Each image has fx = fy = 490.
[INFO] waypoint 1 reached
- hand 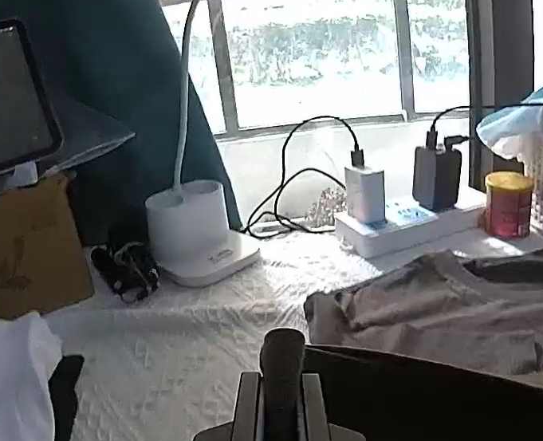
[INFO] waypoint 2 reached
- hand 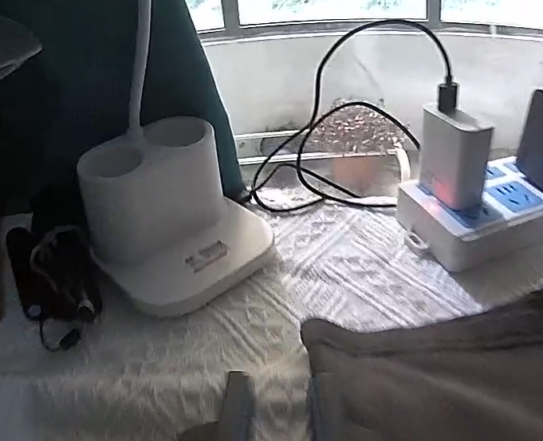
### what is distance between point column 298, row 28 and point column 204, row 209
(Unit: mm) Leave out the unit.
1643

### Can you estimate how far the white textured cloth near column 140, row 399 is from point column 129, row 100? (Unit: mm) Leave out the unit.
170

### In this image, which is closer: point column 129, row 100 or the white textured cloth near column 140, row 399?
white textured cloth near column 140, row 399

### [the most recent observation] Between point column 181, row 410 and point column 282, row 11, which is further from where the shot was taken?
point column 282, row 11

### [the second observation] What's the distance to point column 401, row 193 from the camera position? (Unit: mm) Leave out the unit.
323

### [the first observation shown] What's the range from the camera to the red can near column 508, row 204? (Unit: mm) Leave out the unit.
483

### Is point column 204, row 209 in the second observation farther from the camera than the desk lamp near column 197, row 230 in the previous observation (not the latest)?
Nope

